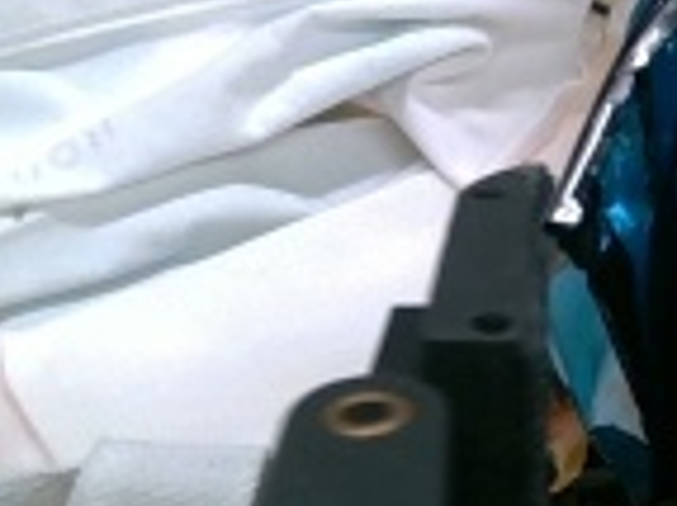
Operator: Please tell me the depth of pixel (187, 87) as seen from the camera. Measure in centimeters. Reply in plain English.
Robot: The camera sees pixel (187, 87) at a depth of 34.0 centimeters.
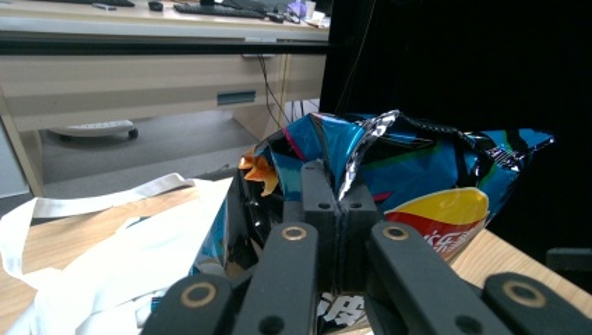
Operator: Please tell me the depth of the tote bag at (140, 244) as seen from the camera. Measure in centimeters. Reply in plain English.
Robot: The camera sees the tote bag at (140, 244) at a depth of 34.2 centimeters.
